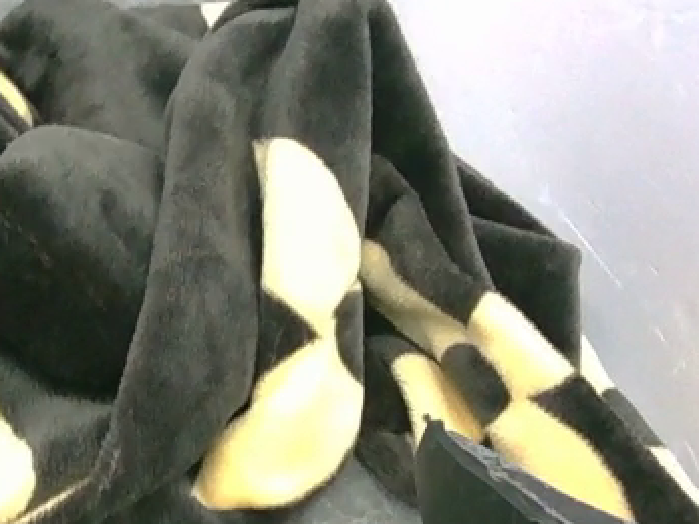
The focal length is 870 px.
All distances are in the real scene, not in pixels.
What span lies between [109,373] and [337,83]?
0.398 feet

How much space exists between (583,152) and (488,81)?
8.5 centimetres

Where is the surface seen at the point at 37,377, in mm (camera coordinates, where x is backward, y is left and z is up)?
(-259, 98, -36)

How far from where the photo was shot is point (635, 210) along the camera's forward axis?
417mm

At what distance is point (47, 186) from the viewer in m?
0.246

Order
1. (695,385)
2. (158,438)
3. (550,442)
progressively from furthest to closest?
(695,385) > (550,442) > (158,438)

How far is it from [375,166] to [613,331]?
0.527ft

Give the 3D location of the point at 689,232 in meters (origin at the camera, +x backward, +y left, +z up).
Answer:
(-0.392, -0.136, 0.010)

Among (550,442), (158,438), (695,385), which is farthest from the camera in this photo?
(695,385)

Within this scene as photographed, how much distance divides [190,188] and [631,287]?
0.746ft

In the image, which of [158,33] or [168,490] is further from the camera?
[158,33]

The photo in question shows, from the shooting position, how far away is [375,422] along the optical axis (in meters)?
0.319

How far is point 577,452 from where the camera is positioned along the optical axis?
29.1 cm

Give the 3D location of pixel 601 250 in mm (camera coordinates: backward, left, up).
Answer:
(-432, -112, 3)

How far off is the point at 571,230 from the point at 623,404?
4.08 inches

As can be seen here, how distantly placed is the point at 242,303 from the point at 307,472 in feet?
0.186

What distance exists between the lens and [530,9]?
0.479 meters

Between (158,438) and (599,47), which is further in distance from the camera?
(599,47)

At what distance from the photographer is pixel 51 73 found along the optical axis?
394 mm

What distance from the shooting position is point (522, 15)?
483 millimetres

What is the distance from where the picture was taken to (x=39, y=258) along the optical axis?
0.801 feet

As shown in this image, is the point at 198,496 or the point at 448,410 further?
the point at 448,410

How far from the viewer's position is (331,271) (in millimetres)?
282
